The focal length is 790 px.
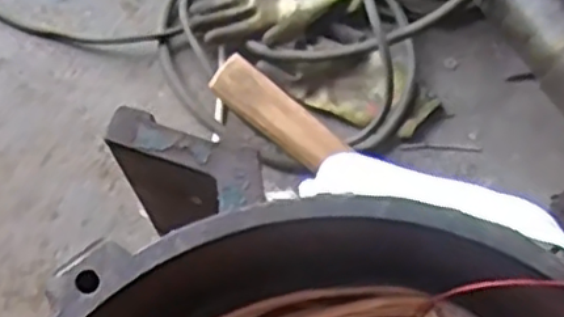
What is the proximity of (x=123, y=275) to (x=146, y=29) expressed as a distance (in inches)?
24.08

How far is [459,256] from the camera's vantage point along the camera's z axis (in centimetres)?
37.8

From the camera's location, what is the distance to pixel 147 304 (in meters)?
0.375

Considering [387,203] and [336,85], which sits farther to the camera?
[336,85]

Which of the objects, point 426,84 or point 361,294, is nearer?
point 361,294

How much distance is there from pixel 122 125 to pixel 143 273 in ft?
0.390

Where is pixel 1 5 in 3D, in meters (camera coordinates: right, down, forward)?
(-0.327, -0.178, 0.930)

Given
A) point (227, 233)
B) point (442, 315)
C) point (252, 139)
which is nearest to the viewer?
point (227, 233)

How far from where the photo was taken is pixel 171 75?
901 mm

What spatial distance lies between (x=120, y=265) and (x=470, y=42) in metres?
0.675

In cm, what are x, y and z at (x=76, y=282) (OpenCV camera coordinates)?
(-9.2, 5.5, 34.9)

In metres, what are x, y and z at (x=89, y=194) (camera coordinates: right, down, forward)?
(-0.208, 0.039, 0.848)

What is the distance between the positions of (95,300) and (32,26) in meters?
0.654

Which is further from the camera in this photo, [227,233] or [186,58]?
[186,58]

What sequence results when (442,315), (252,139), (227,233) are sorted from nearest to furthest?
(227,233) → (442,315) → (252,139)

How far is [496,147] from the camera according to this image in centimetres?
88.5

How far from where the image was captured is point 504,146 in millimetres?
886

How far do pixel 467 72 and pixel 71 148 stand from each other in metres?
0.462

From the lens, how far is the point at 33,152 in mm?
863

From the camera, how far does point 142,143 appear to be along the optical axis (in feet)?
1.465

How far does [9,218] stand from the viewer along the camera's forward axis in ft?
2.743

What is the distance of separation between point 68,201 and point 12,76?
17.0 cm

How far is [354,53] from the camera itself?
2.953 ft
